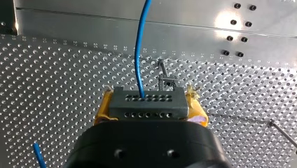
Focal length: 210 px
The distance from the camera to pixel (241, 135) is 20.1 inches.
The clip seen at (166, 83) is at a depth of 13.2 inches.
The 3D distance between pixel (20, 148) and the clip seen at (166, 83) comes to 16.5 inches.
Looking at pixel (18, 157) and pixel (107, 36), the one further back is pixel (18, 157).
